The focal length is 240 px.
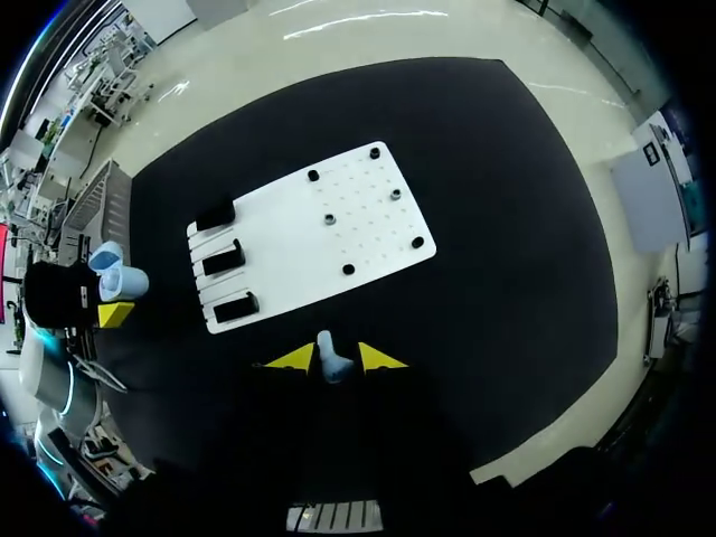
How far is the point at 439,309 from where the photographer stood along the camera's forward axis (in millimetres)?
243

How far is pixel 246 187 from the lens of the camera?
0.287 m

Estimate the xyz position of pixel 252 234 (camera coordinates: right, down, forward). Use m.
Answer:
(-0.112, -0.033, 0.273)

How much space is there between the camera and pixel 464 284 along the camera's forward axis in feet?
0.800

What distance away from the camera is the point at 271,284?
262 millimetres

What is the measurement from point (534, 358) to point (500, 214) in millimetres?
199

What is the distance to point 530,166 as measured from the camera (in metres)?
0.254

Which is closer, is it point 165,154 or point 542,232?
point 542,232

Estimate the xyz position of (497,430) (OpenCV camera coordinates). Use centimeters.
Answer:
(20.8, 23.0, 20.9)

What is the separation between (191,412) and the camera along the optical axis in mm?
250

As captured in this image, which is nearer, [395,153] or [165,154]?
[395,153]

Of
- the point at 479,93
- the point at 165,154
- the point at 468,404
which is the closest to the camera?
the point at 468,404

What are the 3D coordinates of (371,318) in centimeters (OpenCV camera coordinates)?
(3.0, 6.2, 25.0)

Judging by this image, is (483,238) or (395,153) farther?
(395,153)

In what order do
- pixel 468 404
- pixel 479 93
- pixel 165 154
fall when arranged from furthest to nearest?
pixel 165 154 > pixel 479 93 > pixel 468 404

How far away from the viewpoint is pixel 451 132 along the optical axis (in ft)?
0.891

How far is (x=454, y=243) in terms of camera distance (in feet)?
0.825

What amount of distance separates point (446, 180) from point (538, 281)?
0.182 meters

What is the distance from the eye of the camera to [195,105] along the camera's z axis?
33.8 centimetres

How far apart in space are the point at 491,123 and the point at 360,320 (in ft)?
1.148

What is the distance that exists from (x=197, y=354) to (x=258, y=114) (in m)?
0.371

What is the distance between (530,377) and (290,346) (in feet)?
1.049

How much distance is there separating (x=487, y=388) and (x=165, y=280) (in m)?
0.470
